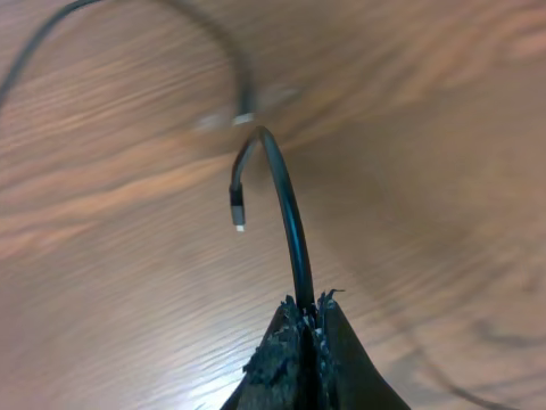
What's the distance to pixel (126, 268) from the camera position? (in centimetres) 29 centimetres
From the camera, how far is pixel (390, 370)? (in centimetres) 27 centimetres
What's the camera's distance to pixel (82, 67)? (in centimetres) 31 centimetres
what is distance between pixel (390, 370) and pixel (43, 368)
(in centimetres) 25 centimetres
